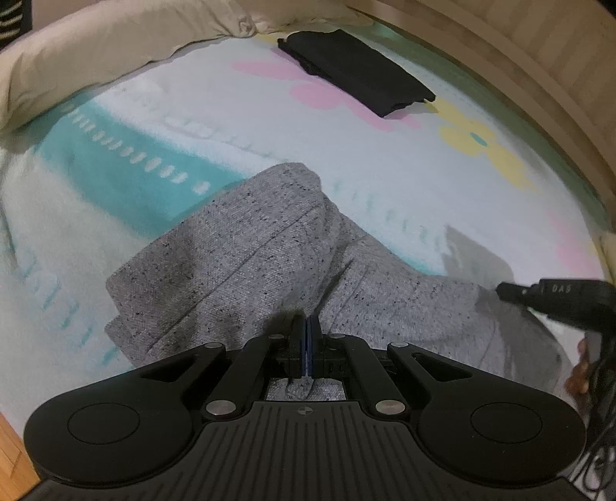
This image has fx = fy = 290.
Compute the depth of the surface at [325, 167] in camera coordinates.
28.6 centimeters
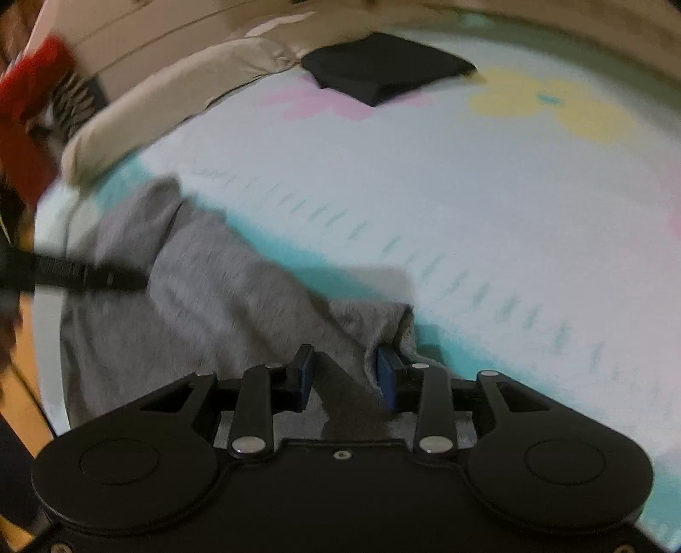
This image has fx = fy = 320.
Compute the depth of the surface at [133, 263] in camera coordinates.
22.1 centimeters
